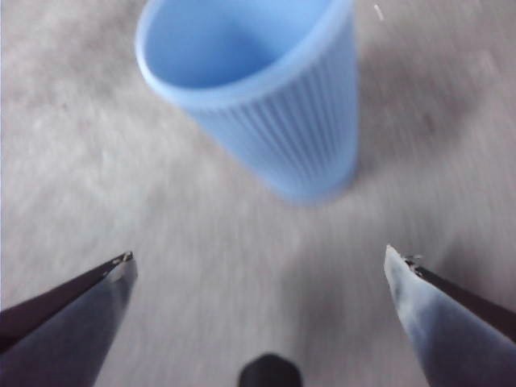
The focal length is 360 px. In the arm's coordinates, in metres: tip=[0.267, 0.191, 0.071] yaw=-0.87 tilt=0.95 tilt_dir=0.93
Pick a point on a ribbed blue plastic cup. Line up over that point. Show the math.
Ribbed blue plastic cup: pixel (294, 92)
Where the gripper would land: (300, 303)
Gap right in the picture ≈ 0.022 m
Gap up in the picture ≈ 0.043 m
Picture right, in the arm's axes = (cos(yaw), sin(yaw)) = (cos(-0.87), sin(-0.87)) = (0.645, -0.764)
Picture up, in the arm's axes = (-sin(yaw), cos(yaw)) = (0.764, 0.645)
Move = gap right × picture right + gap up × picture up = 0.022 × (0.645, -0.764) + 0.043 × (0.764, 0.645) = (0.047, 0.011) m
Goal = tip + move = (0.267, 0.191) + (0.047, 0.011) = (0.314, 0.202) m
Distance to move = √(0.047² + 0.011²) = 0.048 m
Lined up already (within 0.02 m)? 0.048 ≥ 0.02, so no
